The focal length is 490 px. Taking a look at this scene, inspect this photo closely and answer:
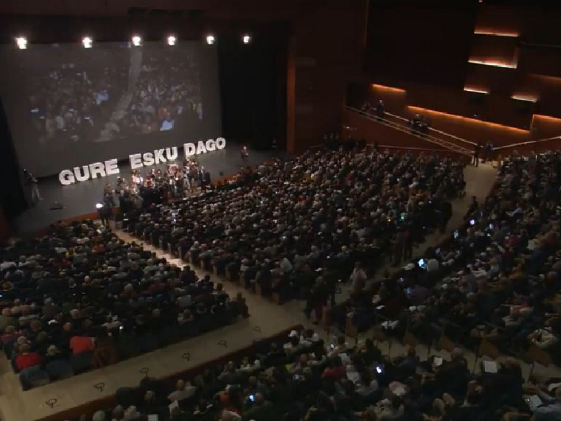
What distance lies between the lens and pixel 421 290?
9328 mm

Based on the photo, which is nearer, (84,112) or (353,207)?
(353,207)

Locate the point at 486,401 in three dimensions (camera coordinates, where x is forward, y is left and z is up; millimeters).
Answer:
(6223, -2606, -2422)

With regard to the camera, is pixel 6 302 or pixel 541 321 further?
pixel 6 302

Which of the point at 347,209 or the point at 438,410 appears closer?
the point at 438,410

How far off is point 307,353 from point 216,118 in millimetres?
17553

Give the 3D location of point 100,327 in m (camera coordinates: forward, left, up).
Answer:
(9.05, 3.31, -2.14)

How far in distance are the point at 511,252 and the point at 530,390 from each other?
3740mm

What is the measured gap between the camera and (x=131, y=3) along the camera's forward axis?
16.8m

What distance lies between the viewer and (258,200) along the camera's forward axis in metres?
16.1

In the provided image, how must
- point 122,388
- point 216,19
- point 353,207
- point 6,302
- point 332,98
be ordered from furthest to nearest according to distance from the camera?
point 332,98, point 216,19, point 353,207, point 6,302, point 122,388

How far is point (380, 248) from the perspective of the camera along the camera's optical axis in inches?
454

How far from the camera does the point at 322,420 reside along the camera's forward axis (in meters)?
6.52

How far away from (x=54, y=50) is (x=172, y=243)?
9.87m

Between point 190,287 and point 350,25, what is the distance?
17.7 metres

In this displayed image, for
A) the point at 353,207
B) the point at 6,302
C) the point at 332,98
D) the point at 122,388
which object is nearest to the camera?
the point at 122,388

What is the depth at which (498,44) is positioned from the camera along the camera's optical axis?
69.5 feet

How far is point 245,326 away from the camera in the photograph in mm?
10268

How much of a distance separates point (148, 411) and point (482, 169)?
14.5m

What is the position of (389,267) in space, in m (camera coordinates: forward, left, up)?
(12.10, -2.69, -1.41)

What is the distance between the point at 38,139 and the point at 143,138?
4.40 metres

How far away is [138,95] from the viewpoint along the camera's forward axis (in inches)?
831

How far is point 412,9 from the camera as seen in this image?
911 inches
